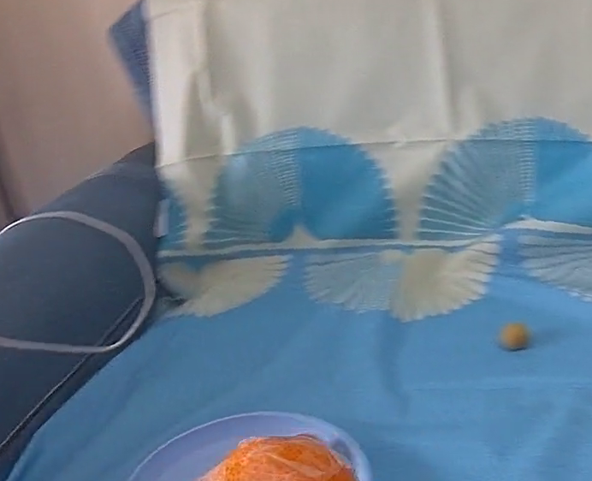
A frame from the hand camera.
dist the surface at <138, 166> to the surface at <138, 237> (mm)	171
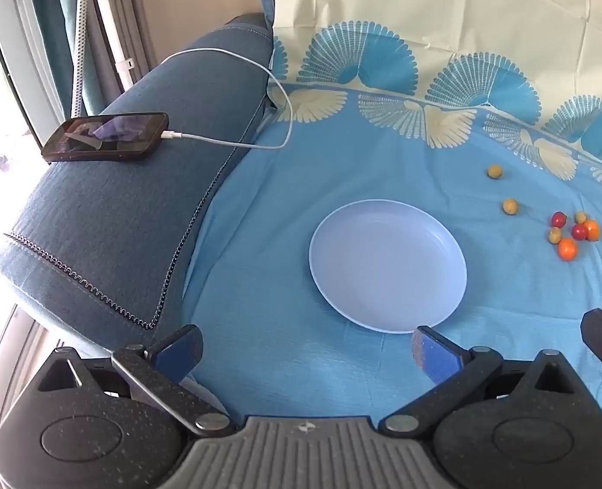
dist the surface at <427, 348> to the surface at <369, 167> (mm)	431
